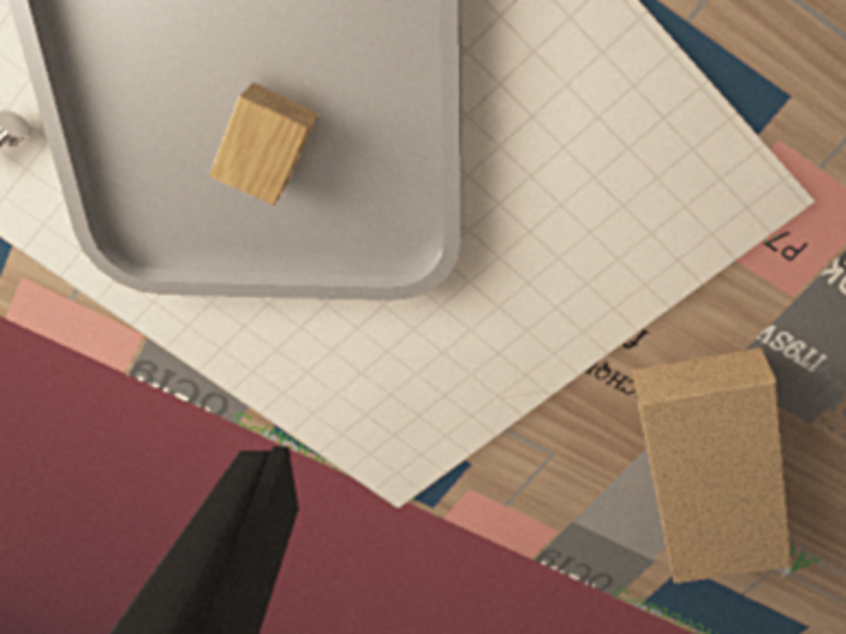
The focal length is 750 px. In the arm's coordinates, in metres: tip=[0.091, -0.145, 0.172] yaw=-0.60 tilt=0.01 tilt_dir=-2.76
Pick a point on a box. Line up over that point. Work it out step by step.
Box: at (715, 464)
Going straight down, the gripper lands at: (550, 61)
Error right in the picture ≈ 0.088 m
Error up in the picture ≈ -0.194 m
Picture right, in the arm's axes = (cos(yaw), sin(yaw)) = (cos(-0.60), sin(-0.60)) = (0.825, -0.565)
Picture up, in the arm's axes = (-sin(yaw), cos(yaw)) = (0.565, 0.825)
Move = error right · picture right + error up · picture up = 0.088 · (0.825, -0.565) + (-0.194) · (0.565, 0.825) = (-0.037, -0.210) m
New position = tip + move = (0.091, -0.145) + (-0.037, -0.210) = (0.054, -0.355) m
Distance to move = √((-0.037)² + (-0.210)²) = 0.213 m
Lined up to begin with (within 0.02 m)? 0.213 ≥ 0.02, so no
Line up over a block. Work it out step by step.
Block: at (263, 143)
Going straight down, the gripper lands at: (550, 61)
Error right in the picture ≈ -0.114 m
Error up in the picture ≈ -0.028 m
Picture right, in the arm's axes = (cos(yaw), sin(yaw)) = (cos(-0.60), sin(-0.60)) = (0.825, -0.565)
Picture up, in the arm's axes = (-sin(yaw), cos(yaw)) = (0.565, 0.825)
Move = error right · picture right + error up · picture up = -0.114 · (0.825, -0.565) + (-0.028) · (0.565, 0.825) = (-0.110, 0.041) m
New position = tip + move = (0.091, -0.145) + (-0.110, 0.041) = (-0.019, -0.104) m
Distance to move = √((-0.110)² + 0.041²) = 0.117 m
Lined up to begin with (within 0.02 m)? 0.117 ≥ 0.02, so no
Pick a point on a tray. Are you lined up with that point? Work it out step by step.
Tray: at (217, 9)
Going straight down, the gripper lands at: (550, 61)
Error right in the picture ≈ -0.130 m
Error up in the picture ≈ 0.020 m
Picture right, in the arm's axes = (cos(yaw), sin(yaw)) = (cos(-0.60), sin(-0.60)) = (0.825, -0.565)
Picture up, in the arm's axes = (-sin(yaw), cos(yaw)) = (0.565, 0.825)
Move = error right · picture right + error up · picture up = -0.130 · (0.825, -0.565) + 0.020 · (0.565, 0.825) = (-0.096, 0.090) m
New position = tip + move = (0.091, -0.145) + (-0.096, 0.090) = (-0.005, -0.055) m
Distance to move = √((-0.096)² + 0.090²) = 0.132 m
Lined up (within 0.02 m)? 0.132 ≥ 0.02, so no
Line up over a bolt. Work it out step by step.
Bolt: at (3, 132)
Going straight down, the gripper lands at: (550, 61)
Error right in the picture ≈ -0.222 m
Error up in the picture ≈ -0.028 m
Picture right, in the arm's axes = (cos(yaw), sin(yaw)) = (cos(-0.60), sin(-0.60)) = (0.825, -0.565)
Picture up, in the arm's axes = (-sin(yaw), cos(yaw)) = (0.565, 0.825)
Move = error right · picture right + error up · picture up = -0.222 · (0.825, -0.565) + (-0.028) · (0.565, 0.825) = (-0.199, 0.102) m
New position = tip + move = (0.091, -0.145) + (-0.199, 0.102) = (-0.108, -0.043) m
Distance to move = √((-0.199)² + 0.102²) = 0.224 m
Lined up to begin with (within 0.02 m)? 0.224 ≥ 0.02, so no
